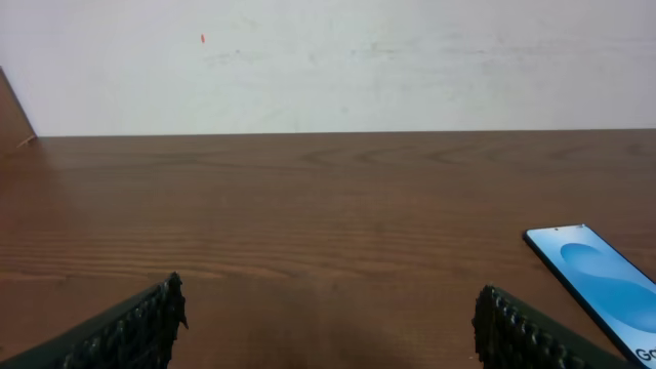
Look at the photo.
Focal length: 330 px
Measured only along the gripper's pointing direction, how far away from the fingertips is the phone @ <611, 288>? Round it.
about 15cm

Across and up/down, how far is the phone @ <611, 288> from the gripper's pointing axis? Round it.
right: 25cm; down: 14cm

